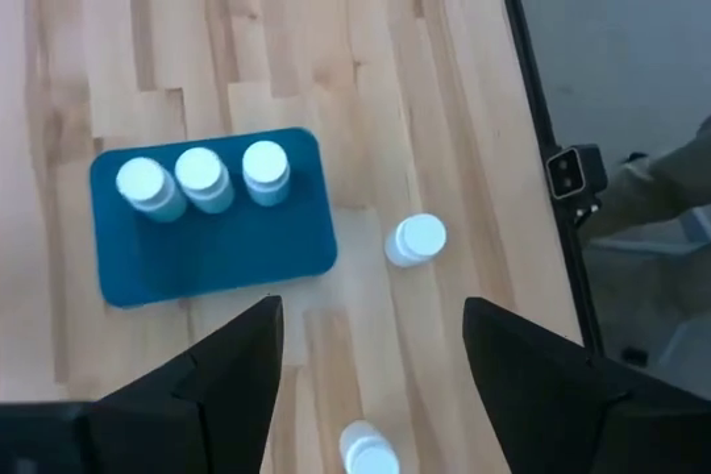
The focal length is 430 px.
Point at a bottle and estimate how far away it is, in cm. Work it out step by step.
Pixel: (203, 177)
Endpoints: (183, 191), (227, 169)
Size in the image = sqrt((227 - 183)^2 + (191 - 169)^2) = 49 px
True size: about 3.8 cm
Distance = focal length * true size / size in the image = 430 * 3.8 / 49 = 33.3 cm
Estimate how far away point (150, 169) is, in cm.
33.6
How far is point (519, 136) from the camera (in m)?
0.461
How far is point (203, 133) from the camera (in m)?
0.420
